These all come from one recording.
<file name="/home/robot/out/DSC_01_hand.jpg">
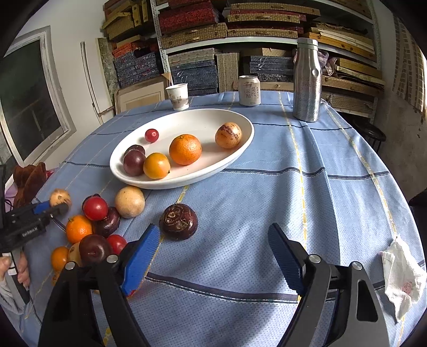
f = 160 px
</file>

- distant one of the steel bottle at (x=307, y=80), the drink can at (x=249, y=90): the drink can
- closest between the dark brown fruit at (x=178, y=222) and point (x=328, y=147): the dark brown fruit at (x=178, y=222)
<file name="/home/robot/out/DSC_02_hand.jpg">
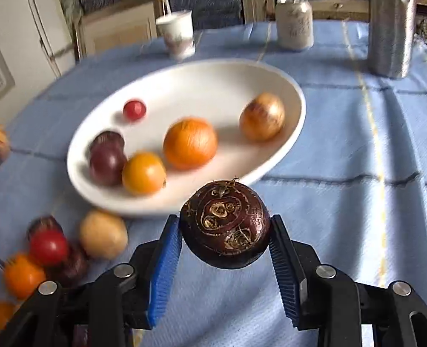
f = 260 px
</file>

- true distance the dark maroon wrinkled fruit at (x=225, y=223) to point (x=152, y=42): 61.6 cm
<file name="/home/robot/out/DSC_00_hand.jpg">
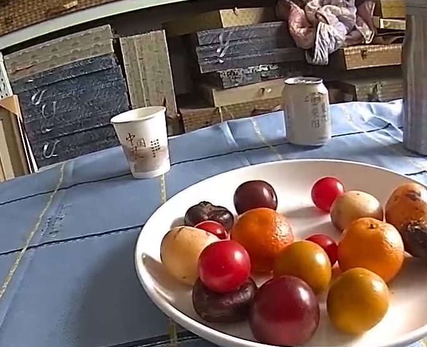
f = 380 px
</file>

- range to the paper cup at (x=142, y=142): 48.3 cm
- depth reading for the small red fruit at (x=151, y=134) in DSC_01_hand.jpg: 30.6 cm
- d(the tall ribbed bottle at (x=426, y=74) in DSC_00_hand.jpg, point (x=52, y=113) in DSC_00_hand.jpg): 120.2 cm
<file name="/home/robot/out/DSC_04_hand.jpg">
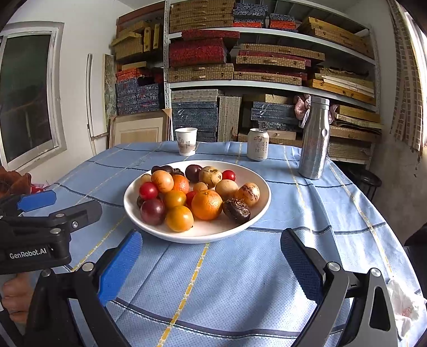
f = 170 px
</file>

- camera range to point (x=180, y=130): 55.0 cm
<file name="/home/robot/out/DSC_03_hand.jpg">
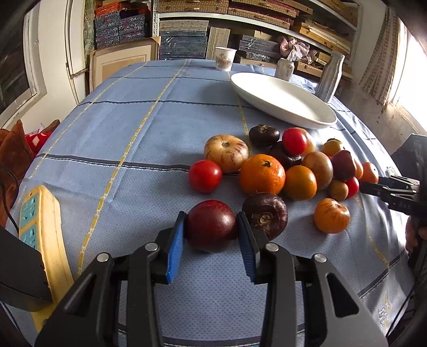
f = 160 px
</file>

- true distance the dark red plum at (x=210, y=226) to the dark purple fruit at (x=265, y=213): 4.8 cm
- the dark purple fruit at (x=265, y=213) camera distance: 12.1 cm
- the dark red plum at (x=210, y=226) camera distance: 9.9 cm
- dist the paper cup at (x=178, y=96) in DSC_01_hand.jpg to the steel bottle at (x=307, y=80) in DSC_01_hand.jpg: 37.7 cm
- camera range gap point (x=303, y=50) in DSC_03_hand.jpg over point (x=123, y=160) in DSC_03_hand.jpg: 76.8 cm
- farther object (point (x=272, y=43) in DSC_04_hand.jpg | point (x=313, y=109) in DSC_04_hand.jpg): point (x=272, y=43) in DSC_04_hand.jpg
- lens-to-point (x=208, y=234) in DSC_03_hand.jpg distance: 9.9 cm
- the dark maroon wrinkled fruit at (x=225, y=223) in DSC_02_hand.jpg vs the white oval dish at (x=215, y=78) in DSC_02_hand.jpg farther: the white oval dish
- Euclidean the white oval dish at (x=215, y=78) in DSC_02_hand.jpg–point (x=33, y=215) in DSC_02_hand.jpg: 29.3 cm
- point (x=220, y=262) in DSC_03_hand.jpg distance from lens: 11.5 cm
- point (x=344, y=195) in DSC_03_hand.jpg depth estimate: 15.4 cm
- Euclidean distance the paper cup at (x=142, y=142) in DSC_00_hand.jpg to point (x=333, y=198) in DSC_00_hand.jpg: 25.4 cm
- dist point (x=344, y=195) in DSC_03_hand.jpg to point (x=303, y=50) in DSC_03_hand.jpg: 150.4 cm
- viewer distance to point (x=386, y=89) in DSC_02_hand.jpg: 27.7 cm
